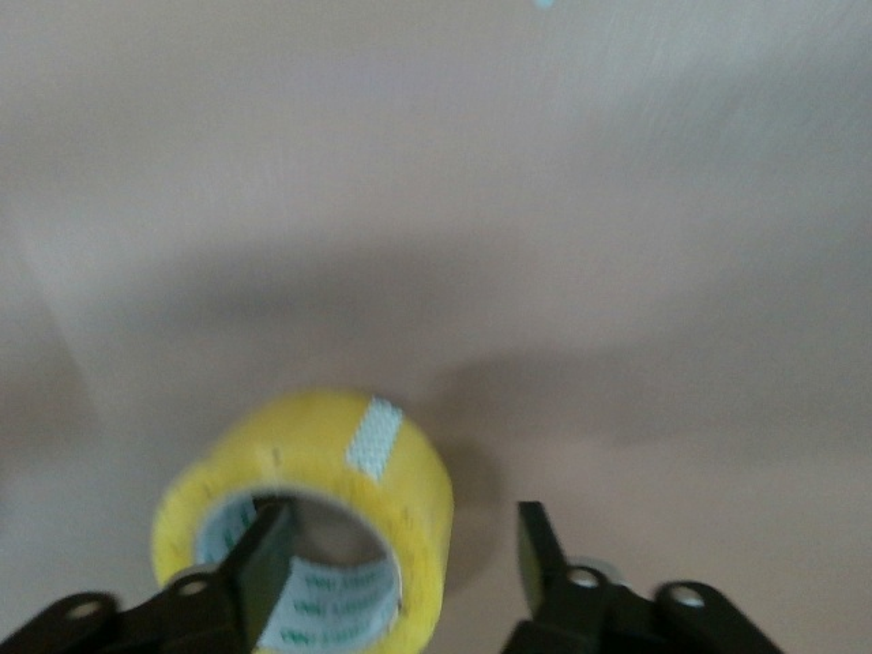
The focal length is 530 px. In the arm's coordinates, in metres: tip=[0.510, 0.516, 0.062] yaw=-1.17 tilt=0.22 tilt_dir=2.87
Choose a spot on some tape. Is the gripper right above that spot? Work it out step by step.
Tape: pixel (344, 450)
Spot straight below the gripper: (409, 502)
Error right in the picture ~ -0.021 m
Error up in the picture ~ 0.017 m
Picture right, in the arm's axes = (cos(yaw), sin(yaw)) = (cos(-1.17), sin(-1.17)) = (0.390, -0.921)
Picture up, in the arm's axes = (-sin(yaw), cos(yaw)) = (0.921, 0.390)
Move = error right * picture right + error up * picture up = -0.021 * (0.390, -0.921) + 0.017 * (0.921, 0.390) = (0.007, 0.026) m
Goal = tip + move = (0.510, 0.516) + (0.007, 0.026) = (0.517, 0.542) m
Length of the move = sqrt(0.007**2 + 0.026**2) = 0.027 m
Lined up (within 0.02 m)? 0.027 >= 0.02, so no
